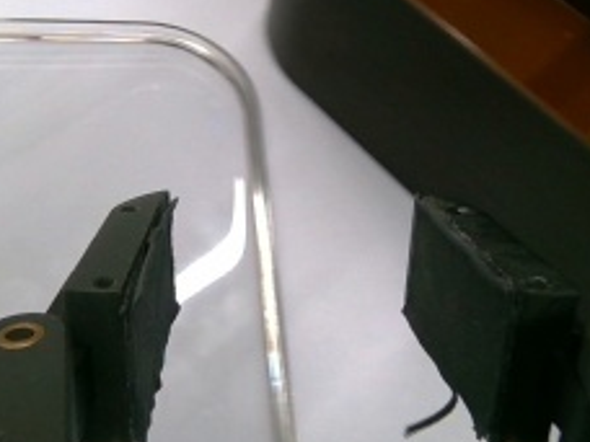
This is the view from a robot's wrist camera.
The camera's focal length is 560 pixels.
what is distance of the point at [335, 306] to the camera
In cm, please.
Close to 17.4 cm.

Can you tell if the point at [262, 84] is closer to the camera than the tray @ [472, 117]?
No.

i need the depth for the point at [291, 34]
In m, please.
About 0.191 m from the camera.

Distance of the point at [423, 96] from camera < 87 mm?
No.

